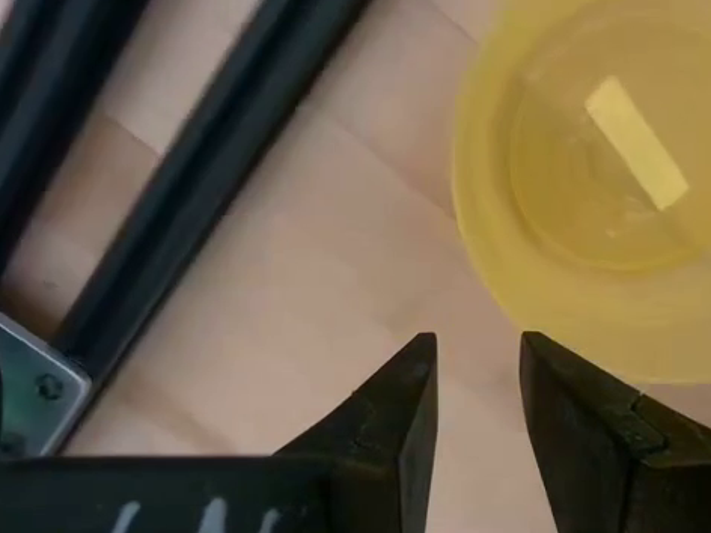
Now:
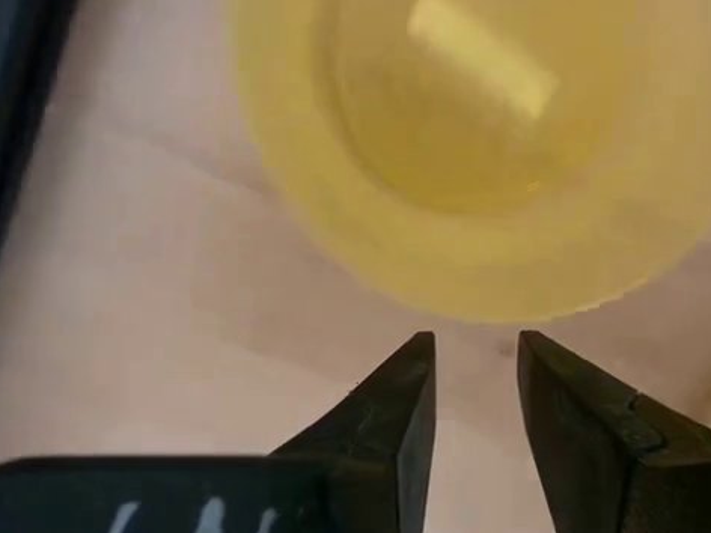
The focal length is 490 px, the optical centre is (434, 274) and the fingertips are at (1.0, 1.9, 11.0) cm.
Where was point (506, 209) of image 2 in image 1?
[626, 273]
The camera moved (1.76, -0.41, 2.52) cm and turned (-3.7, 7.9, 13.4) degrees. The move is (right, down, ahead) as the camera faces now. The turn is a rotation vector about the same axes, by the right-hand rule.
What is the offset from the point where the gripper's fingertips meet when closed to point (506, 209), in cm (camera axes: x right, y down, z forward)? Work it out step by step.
Same point in image 1: (626, 273)
Lens distortion: small
Corrected for the turn = (626, 273) rotated by (3.7, -7.9, -13.4) degrees = (544, 207)
Parallax in x = 544 − 506 = 38 px
Pixels from centre = 544 − 434 = 110 px
Depth = (focal length × move right − pixels from centre × move ahead) / parallax = (490 × 1.76 − 110 × 2.52) / 38 = (862.4 − 277.2) / 38 = 585.2 / 38 = 15.4 cm
Right of the camera = (x − centre x) × depth / focal length = (506 − 434) × 15.4 / 490 = 2.3 cm
Down from the camera = (y − centre y) × depth / focal length = (209 − 274) × 15.4 / 490 = -2.0 cm
Offset = (right, down, depth) − fingertips = (2.3, -2.0, 15.4) − (1.0, 1.9, 11.0) = (1.3, -3.9, 4.4) cm
Between the fingers? no
